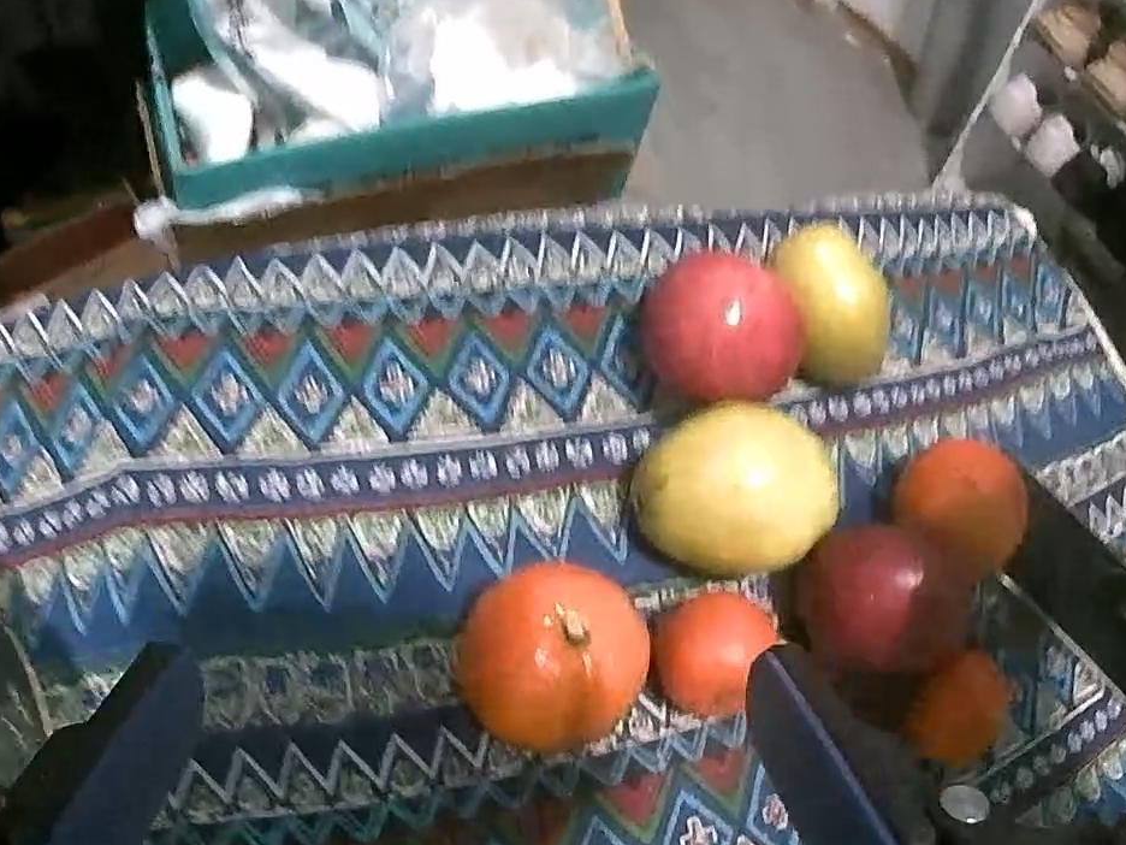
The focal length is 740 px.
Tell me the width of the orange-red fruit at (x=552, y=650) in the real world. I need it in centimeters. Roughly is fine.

6 cm.

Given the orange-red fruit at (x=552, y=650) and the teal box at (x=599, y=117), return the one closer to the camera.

The orange-red fruit.

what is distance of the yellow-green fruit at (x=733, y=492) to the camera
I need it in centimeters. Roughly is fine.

25 cm.

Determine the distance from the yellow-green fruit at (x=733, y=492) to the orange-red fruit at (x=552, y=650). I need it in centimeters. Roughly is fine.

9 cm.

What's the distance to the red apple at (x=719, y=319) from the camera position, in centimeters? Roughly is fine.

28 cm.

